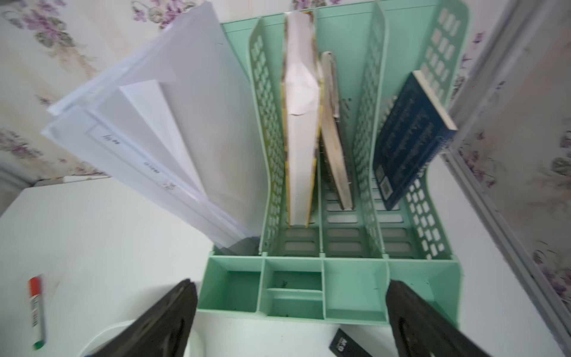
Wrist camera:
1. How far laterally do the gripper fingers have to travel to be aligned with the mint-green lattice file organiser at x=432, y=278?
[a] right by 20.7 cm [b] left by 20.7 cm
[a] right by 20.7 cm
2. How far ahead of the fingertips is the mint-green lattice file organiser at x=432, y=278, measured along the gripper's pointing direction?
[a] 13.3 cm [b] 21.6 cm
[a] 13.3 cm
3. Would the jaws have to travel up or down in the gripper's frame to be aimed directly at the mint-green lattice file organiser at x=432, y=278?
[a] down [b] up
[a] down
